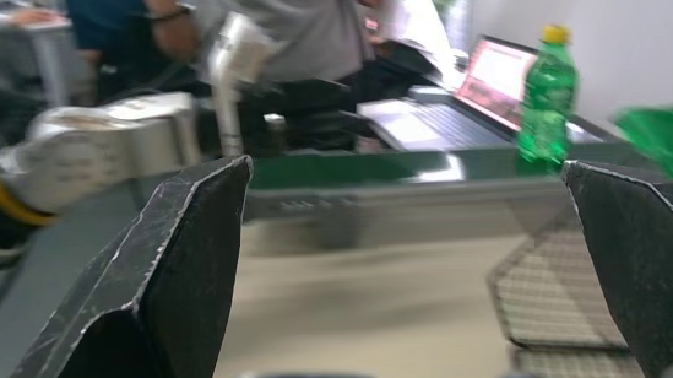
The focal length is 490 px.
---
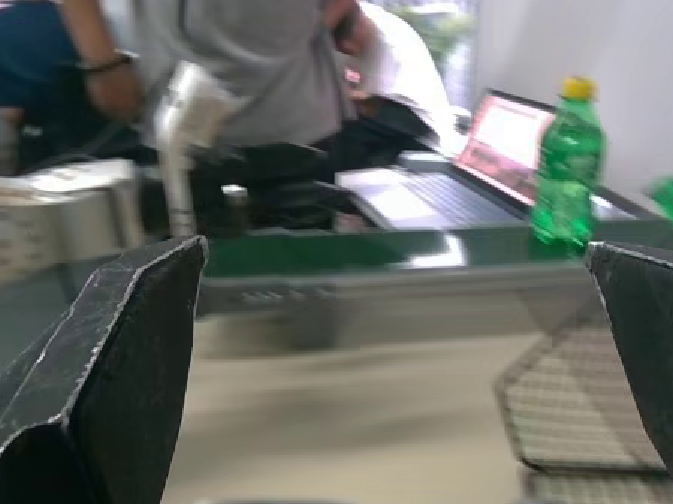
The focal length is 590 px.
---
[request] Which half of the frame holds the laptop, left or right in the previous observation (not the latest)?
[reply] right
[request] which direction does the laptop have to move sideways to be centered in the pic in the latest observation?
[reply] left
